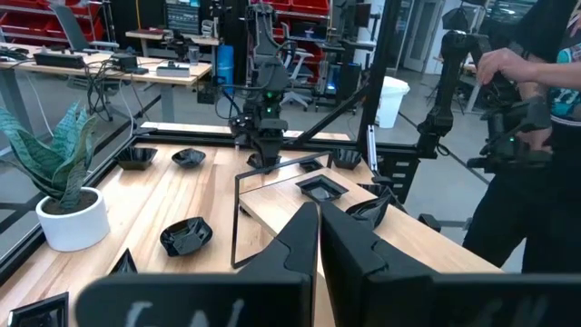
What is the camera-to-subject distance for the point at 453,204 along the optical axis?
2.373 m

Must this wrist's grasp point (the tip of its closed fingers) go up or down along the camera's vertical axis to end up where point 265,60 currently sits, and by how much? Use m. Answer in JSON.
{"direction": "up", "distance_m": 0.246}

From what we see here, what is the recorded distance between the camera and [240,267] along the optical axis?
0.508m

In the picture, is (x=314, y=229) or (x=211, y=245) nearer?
(x=314, y=229)

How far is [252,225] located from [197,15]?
391.4 centimetres

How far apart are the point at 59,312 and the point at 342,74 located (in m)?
3.539

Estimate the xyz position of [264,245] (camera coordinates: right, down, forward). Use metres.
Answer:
(-0.054, 0.151, 0.558)

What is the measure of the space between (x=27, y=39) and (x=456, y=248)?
16.246 feet

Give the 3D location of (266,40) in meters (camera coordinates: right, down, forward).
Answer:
(-0.062, -0.294, 0.684)

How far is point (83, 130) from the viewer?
425mm

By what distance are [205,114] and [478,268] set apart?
10.667ft

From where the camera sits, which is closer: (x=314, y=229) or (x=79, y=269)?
(x=314, y=229)

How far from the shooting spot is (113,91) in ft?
8.983

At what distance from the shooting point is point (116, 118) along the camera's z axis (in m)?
3.182

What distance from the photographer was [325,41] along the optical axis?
3672mm

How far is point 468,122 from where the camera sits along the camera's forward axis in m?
4.330

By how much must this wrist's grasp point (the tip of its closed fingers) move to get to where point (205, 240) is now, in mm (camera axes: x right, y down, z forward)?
(-168, 114, 421)

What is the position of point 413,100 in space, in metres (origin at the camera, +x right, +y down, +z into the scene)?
(1.807, -0.989, 4.391)

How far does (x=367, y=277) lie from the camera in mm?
58

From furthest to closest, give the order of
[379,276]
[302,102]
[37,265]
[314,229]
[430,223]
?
[302,102], [430,223], [37,265], [314,229], [379,276]

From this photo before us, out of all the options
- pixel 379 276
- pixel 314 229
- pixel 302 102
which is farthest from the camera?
pixel 302 102

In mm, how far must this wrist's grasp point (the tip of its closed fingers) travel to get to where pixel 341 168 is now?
790

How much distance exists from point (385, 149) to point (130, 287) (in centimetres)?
102.9

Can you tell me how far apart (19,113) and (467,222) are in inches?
141.97

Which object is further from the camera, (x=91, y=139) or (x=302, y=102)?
(x=302, y=102)

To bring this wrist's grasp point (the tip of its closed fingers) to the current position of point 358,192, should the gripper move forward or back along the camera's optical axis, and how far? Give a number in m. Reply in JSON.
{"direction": "forward", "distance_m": 0.380}

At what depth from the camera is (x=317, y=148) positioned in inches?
38.24
